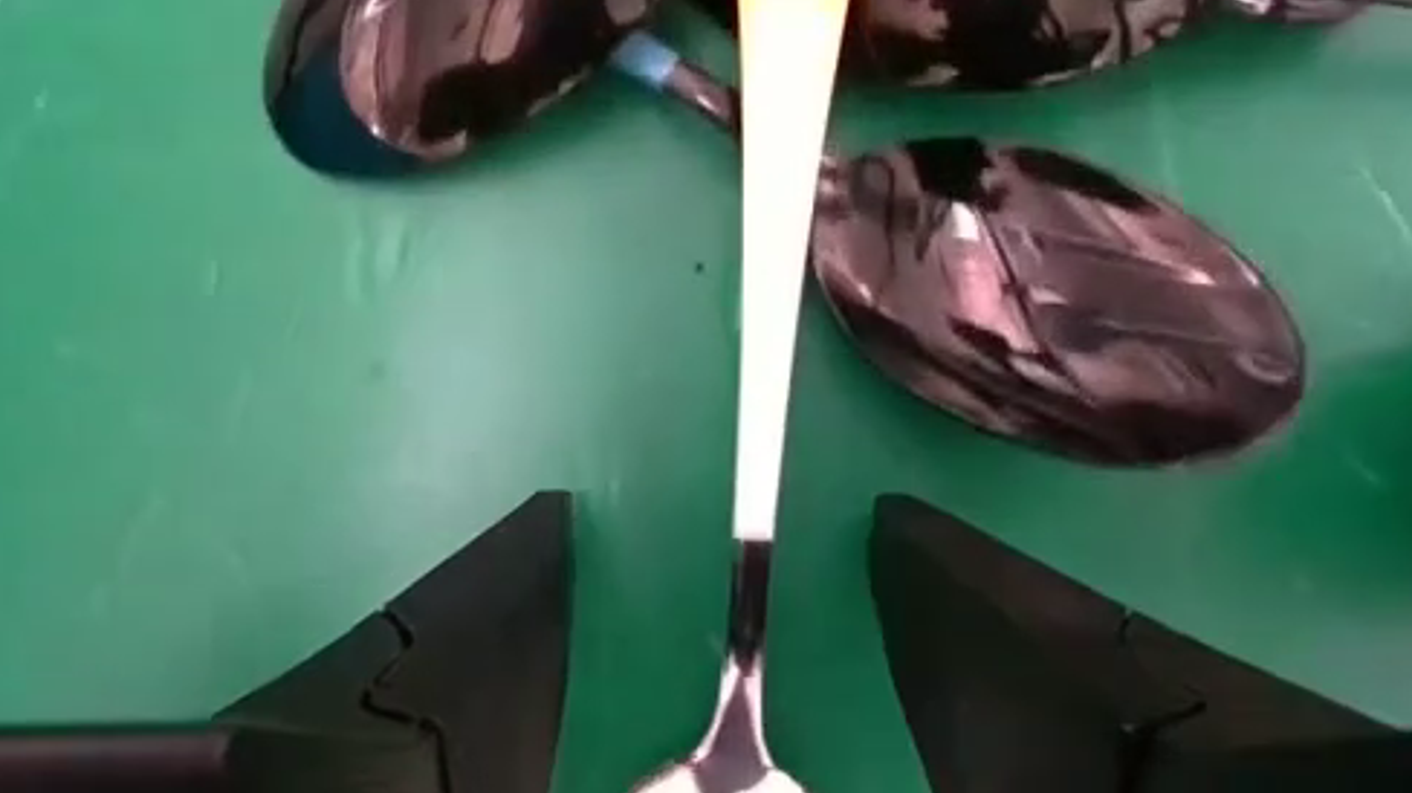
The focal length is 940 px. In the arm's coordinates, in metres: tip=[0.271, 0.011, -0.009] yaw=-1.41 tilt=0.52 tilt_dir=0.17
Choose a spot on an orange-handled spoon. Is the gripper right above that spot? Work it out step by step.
Orange-handled spoon: pixel (771, 279)
Where the gripper would land: (724, 537)
Gap right in the picture: about 0.005 m
Gap up in the picture: about 0.029 m
Picture right, in the arm's axes = (cos(yaw), sin(yaw)) = (cos(-1.41), sin(-1.41)) = (0.160, -0.987)
Picture up, in the arm's axes = (-sin(yaw), cos(yaw)) = (0.987, 0.160)
Move = gap right * picture right + gap up * picture up = 0.005 * (0.160, -0.987) + 0.029 * (0.987, 0.160) = (0.029, 0.000) m
Goal = tip + move = (0.271, 0.011) + (0.029, 0.000) = (0.300, 0.011) m
Distance to move = sqrt(0.029^2 + 0.000^2) = 0.029 m
Lined up (within 0.02 m)? 0.029 >= 0.02, so no
